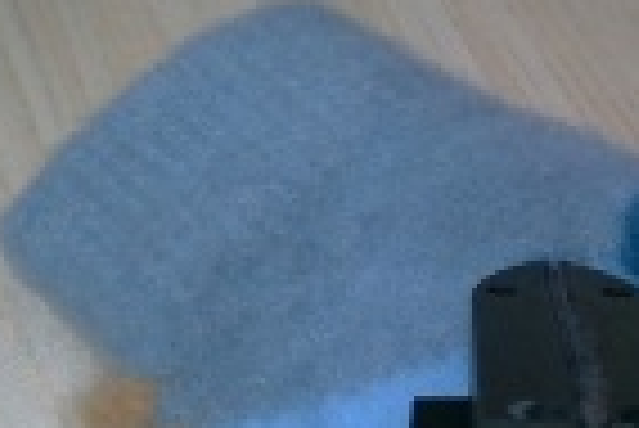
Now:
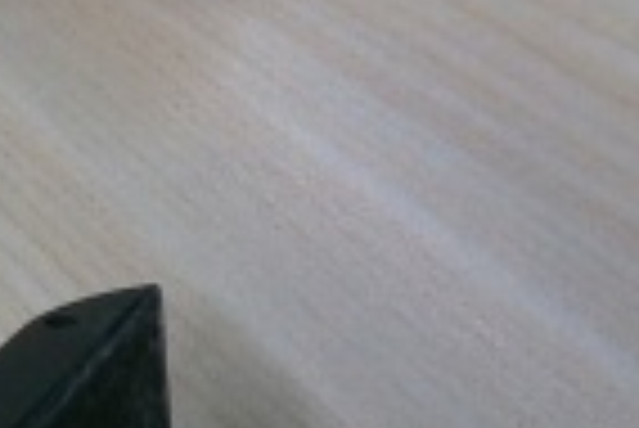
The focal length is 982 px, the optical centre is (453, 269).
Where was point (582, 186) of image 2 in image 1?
out of view
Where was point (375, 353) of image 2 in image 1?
out of view
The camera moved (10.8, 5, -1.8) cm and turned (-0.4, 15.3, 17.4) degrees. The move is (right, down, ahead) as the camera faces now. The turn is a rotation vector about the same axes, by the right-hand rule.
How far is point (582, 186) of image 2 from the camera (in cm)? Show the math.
In image 1: out of view, so can't triangulate
Estimated depth: about 12.1 cm
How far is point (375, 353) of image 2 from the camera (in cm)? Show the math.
In image 1: out of view, so can't triangulate
Estimated depth: about 11.0 cm
